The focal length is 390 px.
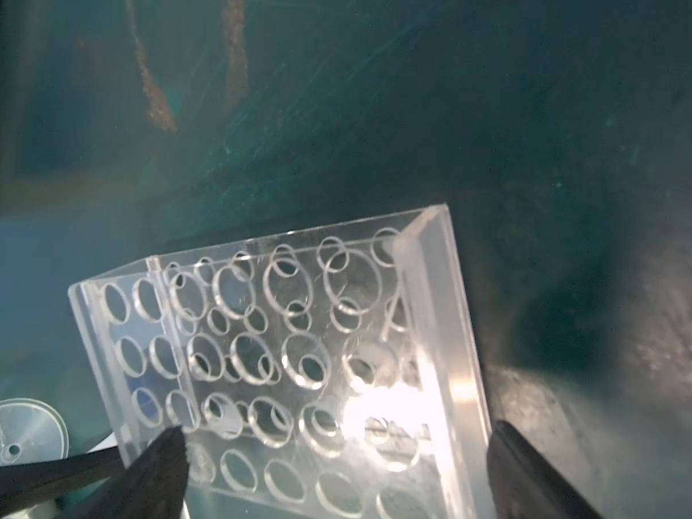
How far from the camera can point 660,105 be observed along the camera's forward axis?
3.39 inches

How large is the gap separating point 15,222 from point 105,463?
0.143 metres

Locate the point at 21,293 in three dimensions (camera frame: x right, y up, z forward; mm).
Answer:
(-203, -19, 233)

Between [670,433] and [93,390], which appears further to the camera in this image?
[93,390]

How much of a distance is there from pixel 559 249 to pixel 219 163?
11.4 cm

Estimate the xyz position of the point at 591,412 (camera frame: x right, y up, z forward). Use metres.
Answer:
(0.066, -0.038, 0.112)

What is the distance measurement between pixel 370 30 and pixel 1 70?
7.96 inches

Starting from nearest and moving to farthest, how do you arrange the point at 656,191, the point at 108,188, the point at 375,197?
the point at 656,191 → the point at 375,197 → the point at 108,188

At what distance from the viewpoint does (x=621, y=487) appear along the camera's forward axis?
11.5cm

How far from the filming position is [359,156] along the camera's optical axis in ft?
0.386

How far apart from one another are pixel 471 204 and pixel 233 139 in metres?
0.085

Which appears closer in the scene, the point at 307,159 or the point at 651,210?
the point at 651,210

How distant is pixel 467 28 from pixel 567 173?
4.3cm

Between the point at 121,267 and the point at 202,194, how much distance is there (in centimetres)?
6.8

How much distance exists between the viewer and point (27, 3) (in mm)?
160

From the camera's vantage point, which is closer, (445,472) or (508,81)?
(508,81)

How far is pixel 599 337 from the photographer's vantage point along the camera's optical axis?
0.106 m

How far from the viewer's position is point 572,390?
0.369 ft

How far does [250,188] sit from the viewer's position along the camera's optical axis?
0.453 feet

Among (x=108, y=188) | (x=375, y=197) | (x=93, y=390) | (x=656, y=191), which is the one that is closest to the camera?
(x=656, y=191)

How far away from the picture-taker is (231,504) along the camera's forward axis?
196mm

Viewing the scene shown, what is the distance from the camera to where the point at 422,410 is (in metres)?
0.126

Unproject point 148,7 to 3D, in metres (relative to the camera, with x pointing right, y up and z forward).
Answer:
(-0.075, 0.089, 0.134)
